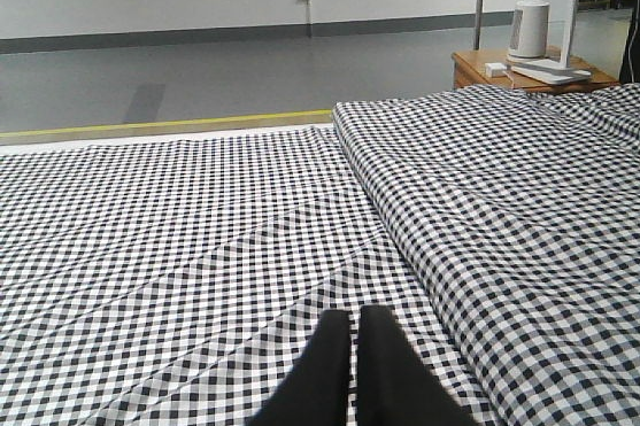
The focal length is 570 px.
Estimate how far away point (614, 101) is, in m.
1.485
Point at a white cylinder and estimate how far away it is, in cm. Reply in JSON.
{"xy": [530, 28], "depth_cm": 194.0}
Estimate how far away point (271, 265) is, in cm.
92.0
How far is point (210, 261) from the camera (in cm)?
93.3
